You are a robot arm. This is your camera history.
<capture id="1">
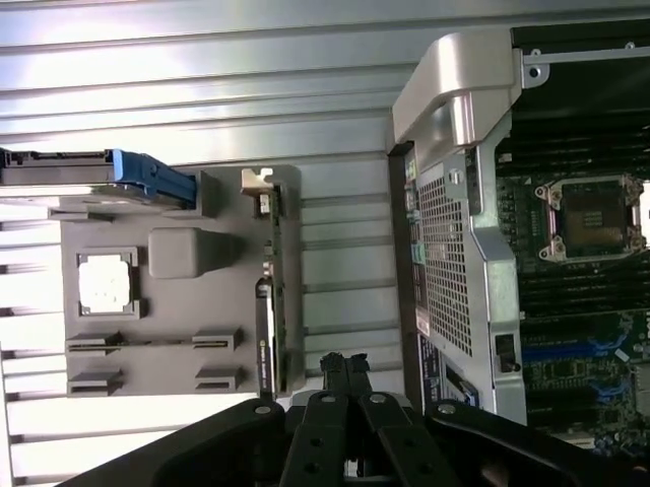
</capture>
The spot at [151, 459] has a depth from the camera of 8.2 centimeters.
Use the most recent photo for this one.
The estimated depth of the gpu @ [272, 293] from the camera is 29.1 centimeters.
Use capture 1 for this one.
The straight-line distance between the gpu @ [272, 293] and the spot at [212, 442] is 20.2 centimeters.
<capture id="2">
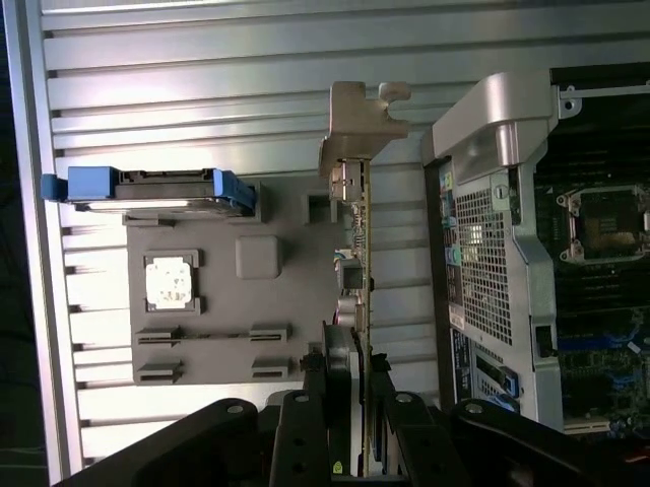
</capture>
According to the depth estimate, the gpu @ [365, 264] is 14.5 centimeters from the camera.
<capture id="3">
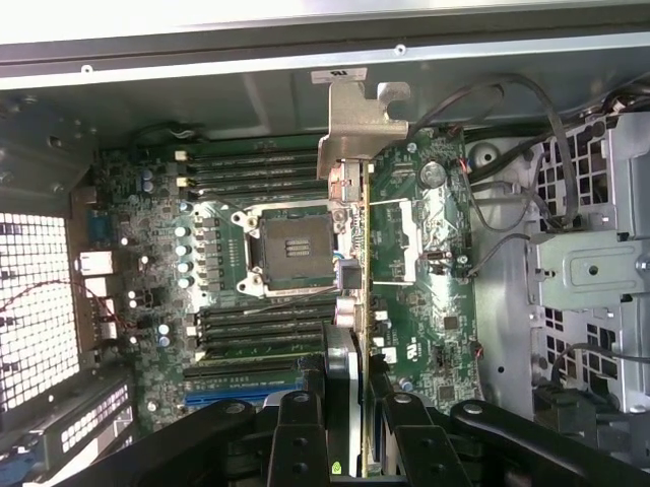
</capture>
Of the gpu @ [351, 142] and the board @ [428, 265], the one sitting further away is the board.
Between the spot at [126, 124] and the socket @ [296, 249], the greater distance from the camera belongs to the socket @ [296, 249].
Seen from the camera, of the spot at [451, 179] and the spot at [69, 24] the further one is the spot at [451, 179].
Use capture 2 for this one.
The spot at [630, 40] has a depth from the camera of 41.1 centimeters.
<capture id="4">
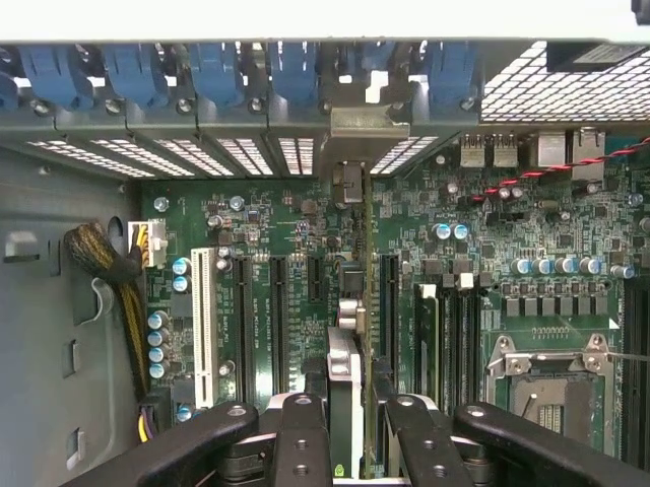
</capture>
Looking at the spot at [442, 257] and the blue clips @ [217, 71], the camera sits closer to the blue clips @ [217, 71].
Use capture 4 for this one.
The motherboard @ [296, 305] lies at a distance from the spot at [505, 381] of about 12.9 centimeters.
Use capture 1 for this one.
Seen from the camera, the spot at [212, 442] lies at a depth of 9.0 centimeters.
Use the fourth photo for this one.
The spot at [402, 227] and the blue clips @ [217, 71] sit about 14.9 centimeters from each other.
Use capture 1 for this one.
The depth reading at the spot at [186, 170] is 36.8 centimeters.
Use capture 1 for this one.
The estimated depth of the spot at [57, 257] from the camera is 37.1 centimeters.
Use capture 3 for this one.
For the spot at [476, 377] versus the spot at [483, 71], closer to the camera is the spot at [483, 71].
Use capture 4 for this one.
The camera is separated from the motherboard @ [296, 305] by 22.6 centimeters.
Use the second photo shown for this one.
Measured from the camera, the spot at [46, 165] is 40.6 centimeters away.
